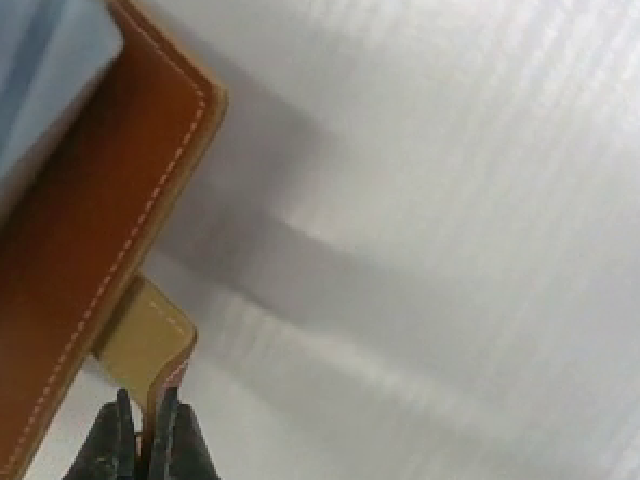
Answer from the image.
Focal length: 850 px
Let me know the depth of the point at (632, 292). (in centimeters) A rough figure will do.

19 cm

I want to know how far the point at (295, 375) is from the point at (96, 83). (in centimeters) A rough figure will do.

8 cm

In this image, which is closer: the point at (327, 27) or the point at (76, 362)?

the point at (76, 362)

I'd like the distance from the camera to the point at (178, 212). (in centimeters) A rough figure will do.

21 cm

